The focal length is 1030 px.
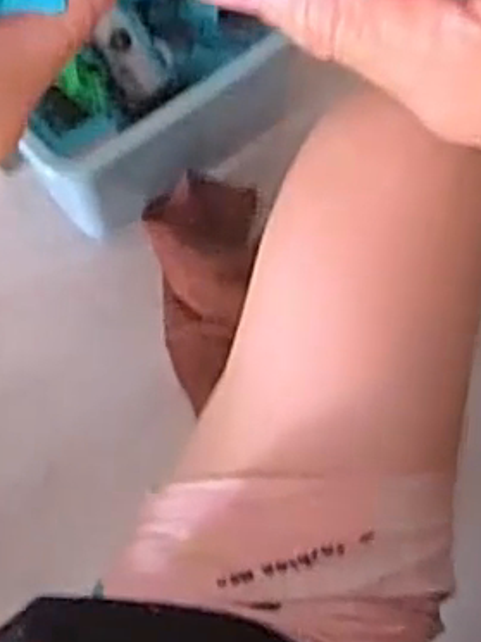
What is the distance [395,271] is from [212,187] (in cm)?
41.0

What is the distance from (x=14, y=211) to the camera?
36.25 inches

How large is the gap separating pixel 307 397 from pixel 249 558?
78 millimetres

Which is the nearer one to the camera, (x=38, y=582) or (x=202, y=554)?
(x=202, y=554)

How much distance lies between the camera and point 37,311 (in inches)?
35.16

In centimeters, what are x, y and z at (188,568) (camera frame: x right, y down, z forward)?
(-2.3, 11.3, 46.0)

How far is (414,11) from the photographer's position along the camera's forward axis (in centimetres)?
19.8

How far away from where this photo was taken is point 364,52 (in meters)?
0.20

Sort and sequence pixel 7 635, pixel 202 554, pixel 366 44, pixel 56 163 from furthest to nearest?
pixel 56 163 → pixel 202 554 → pixel 7 635 → pixel 366 44

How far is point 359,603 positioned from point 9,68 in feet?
1.04

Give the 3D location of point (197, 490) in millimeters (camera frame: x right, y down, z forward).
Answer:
(-21, 81, 486)

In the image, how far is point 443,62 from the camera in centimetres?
19.9

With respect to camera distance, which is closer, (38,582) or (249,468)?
(249,468)

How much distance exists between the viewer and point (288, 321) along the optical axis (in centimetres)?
48.8

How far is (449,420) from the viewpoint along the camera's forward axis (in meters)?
0.48

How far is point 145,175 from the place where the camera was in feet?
2.80

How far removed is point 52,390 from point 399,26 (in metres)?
0.70

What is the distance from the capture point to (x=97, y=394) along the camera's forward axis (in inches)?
33.91

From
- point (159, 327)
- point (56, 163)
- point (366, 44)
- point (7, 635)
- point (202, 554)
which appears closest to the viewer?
point (366, 44)

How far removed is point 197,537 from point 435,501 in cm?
11.2

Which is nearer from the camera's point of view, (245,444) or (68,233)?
(245,444)

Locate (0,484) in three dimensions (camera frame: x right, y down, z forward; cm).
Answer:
(-19.7, 13.4, 83.1)

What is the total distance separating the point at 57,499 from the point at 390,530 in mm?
431
